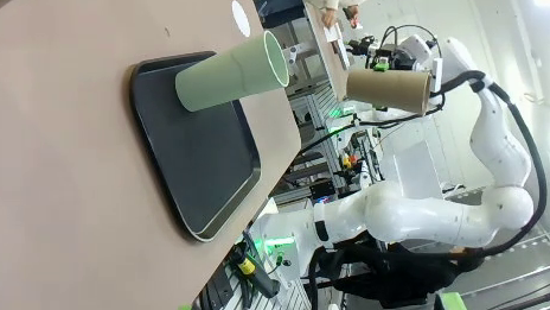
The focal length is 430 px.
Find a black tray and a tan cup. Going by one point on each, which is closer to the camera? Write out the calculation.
Black tray: pixel (202, 151), depth ~ 65.8 cm
Tan cup: pixel (398, 89), depth ~ 80.6 cm
Depths: 65.8 < 80.6
Closer: black tray
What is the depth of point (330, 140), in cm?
250.6
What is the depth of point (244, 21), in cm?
104.9
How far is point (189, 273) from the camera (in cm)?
53.3
